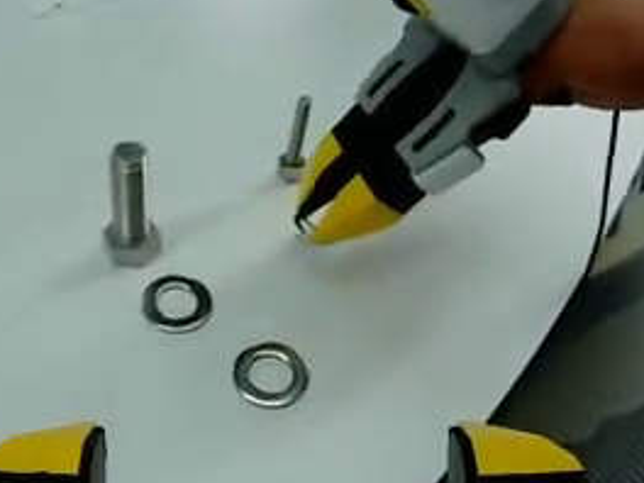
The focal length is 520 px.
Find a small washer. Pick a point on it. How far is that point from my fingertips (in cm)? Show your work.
Where the fingertips would meet: at (274, 450), depth ~ 11.6 cm
Small washer: at (157, 286), depth ~ 26.9 cm
Ahead = object depth - fingertip depth = 26.9 - 11.6 = 15.3 cm
Right of the fingertips ~ -5.8 cm
Down from the fingertips ~ -1.7 cm
Distance = sqrt(ahead**2 + right**2 + down**2) = sqrt(15.3**2 + (-5.8)**2 + (-1.7)**2) = 16.5 cm
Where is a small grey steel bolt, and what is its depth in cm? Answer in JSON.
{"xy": [130, 237], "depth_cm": 27.2}
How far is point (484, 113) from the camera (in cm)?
21.0
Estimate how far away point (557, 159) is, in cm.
44.0
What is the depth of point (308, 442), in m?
0.216
